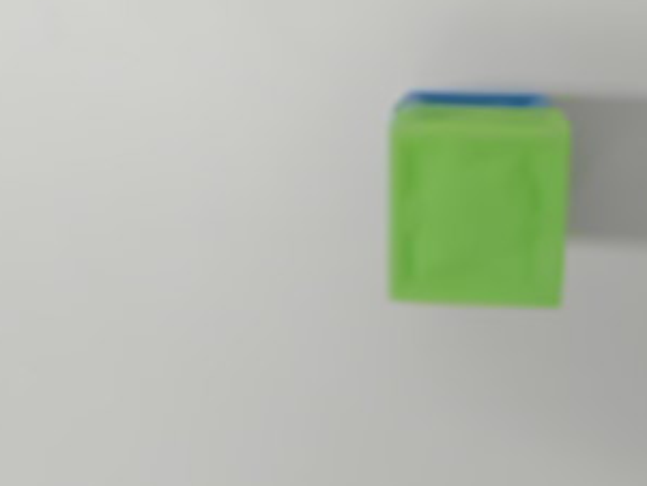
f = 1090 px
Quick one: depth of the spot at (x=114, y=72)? Estimated at 44.1 centimeters.
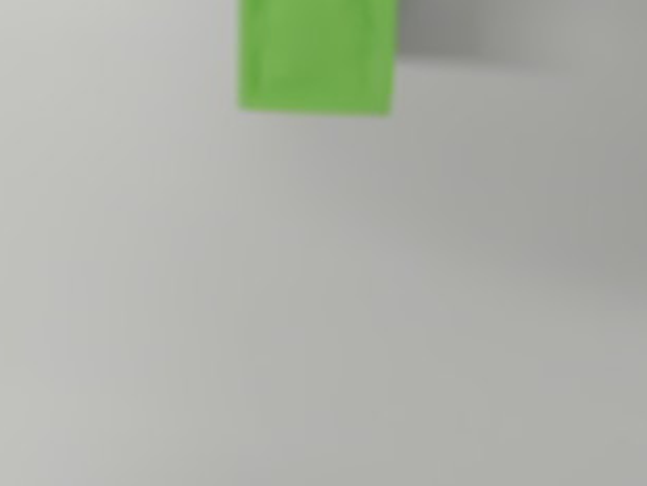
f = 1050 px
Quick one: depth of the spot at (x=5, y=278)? Estimated at 50.3 centimeters.
